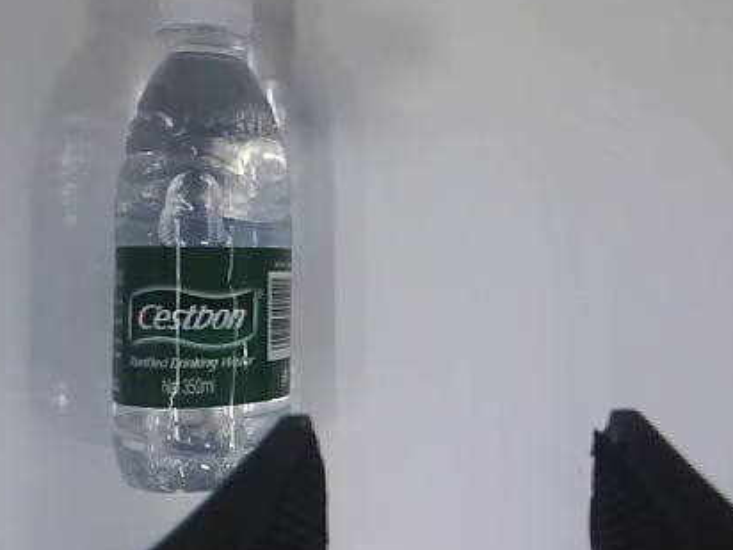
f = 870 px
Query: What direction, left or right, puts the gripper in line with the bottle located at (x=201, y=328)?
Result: Left
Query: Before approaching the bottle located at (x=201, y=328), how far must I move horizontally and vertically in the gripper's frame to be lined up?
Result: Left 3.2 in, down 2.7 in
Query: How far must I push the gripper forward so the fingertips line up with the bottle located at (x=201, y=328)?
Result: 6.2 in
